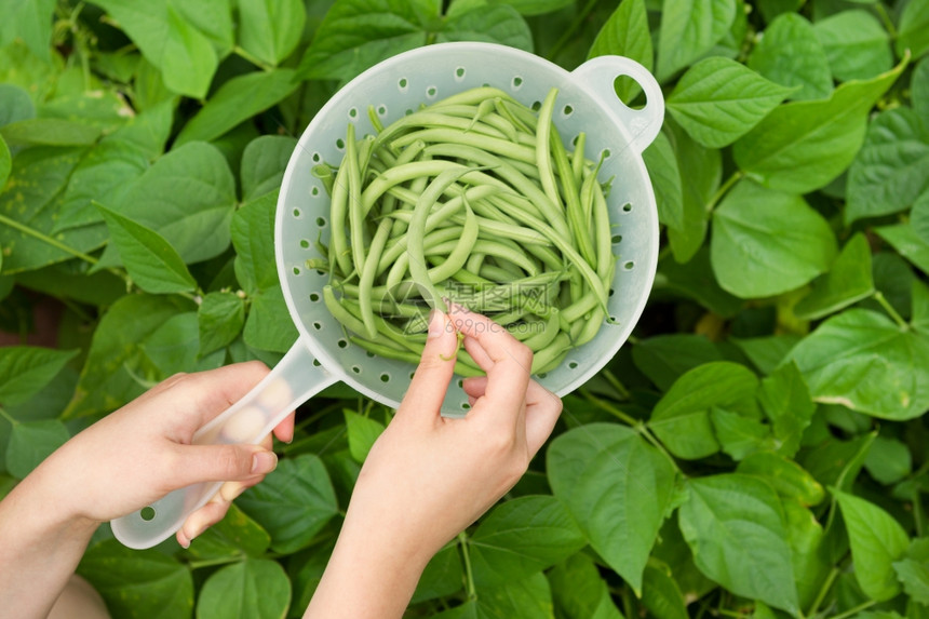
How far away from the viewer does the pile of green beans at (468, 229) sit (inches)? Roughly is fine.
about 20 in

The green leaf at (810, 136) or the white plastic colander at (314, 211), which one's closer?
the white plastic colander

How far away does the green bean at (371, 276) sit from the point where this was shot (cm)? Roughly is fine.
about 52 cm

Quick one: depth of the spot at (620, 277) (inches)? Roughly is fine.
about 22 in

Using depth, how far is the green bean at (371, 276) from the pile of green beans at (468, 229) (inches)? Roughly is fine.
about 2 in

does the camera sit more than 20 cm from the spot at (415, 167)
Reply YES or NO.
YES

